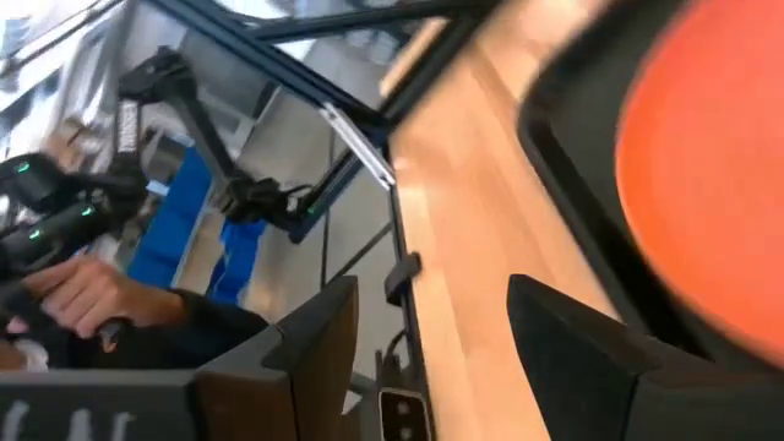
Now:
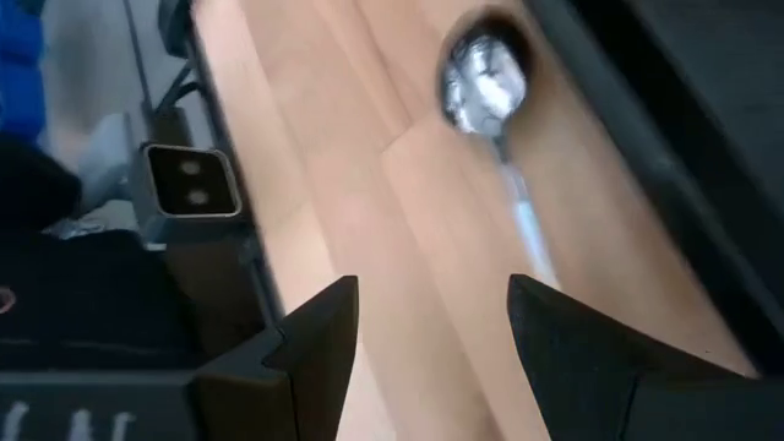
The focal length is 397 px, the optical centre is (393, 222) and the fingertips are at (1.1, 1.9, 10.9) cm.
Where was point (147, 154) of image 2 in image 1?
[380, 398]
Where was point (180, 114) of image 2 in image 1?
[397, 360]
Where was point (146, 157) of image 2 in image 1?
[379, 400]
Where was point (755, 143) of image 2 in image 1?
out of view
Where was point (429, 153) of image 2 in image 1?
out of view
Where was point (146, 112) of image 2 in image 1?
[378, 358]
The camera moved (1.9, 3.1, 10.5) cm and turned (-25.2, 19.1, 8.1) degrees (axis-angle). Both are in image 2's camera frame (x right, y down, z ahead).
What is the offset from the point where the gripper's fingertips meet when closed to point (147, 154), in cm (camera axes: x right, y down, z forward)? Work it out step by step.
Same point in image 1: (380, 398)
Lens distortion: small
With the camera's turn undone = (380, 398) rotated by (25.2, -19.1, -8.1) degrees = (259, 226)
Parallax in x = 259 - 147 = 112 px
Pixels from centre = 259 - 393 = -134 px
Depth = (focal length × move right - pixels from centre × move ahead) / parallax = (397 × 1.9 - (-134) × 10.5) / 112 = (754.3 - (-1407)) / 112 = 2161.3 / 112 = 19.3 cm
Right of the camera = (x - centre x) × depth / focal length = (147 - 393) × 19.3 / 397 = -12.0 cm
Down from the camera = (y - centre y) × depth / focal length = (154 - 222) × 19.3 / 397 = -3.3 cm
Offset = (right, down, depth) - fingertips = (-12.0, -3.3, 19.3) - (1.1, 1.9, 10.9) = (-13.1, -5.2, 8.4) cm
Between the fingers? no
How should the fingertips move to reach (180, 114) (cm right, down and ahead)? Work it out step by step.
Same point in image 1: (397, 360)
Lens distortion: small
With the camera's turn undone = (397, 360) rotated by (25.2, -19.1, -8.1) degrees = (269, 189)
Parallax in x = 269 - 180 = 89 px
Pixels from centre = 269 - 393 = -124 px
Depth = (focal length × move right - pixels from centre × move ahead) / parallax = (397 × 1.9 - (-124) × 10.5) / 89 = (754.3 - (-1302)) / 89 = 2056.3 / 89 = 23.1 cm
Right of the camera ≈ -12.6 cm
Down from the camera ≈ -6.3 cm
Offset = (right, down, depth) - fingertips = (-12.6, -6.3, 23.1) - (1.1, 1.9, 10.9) = (-13.7, -8.2, 12.2) cm
Between the fingers? no
